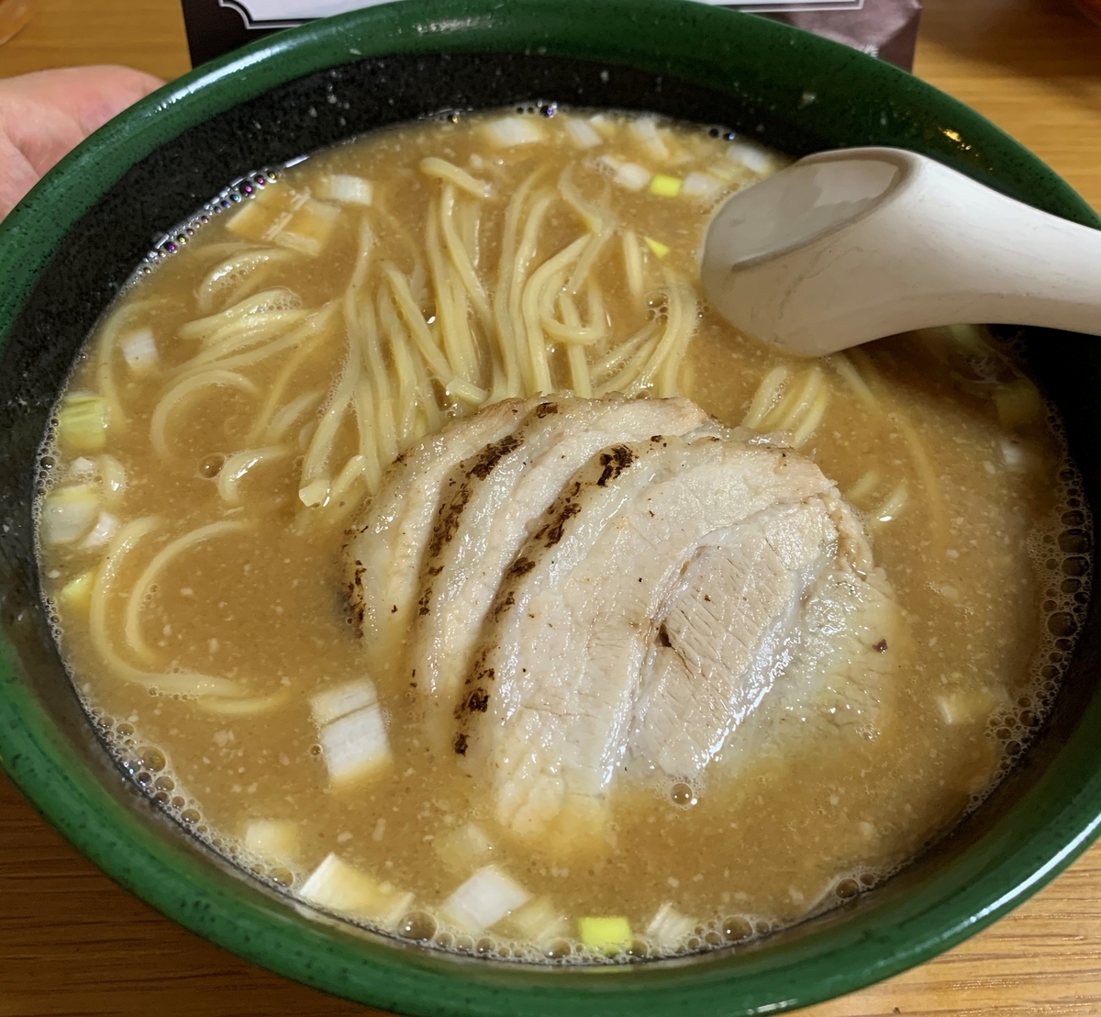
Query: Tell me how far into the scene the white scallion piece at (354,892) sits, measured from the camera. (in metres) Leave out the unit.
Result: 0.231
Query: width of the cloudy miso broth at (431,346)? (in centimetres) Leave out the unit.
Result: 19.2
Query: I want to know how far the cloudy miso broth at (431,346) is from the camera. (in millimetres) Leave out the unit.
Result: 289
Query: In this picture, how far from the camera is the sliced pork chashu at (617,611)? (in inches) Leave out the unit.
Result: 9.4
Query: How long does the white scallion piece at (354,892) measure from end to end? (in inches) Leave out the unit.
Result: 0.7
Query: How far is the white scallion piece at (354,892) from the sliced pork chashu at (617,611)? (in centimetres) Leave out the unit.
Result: 6.2
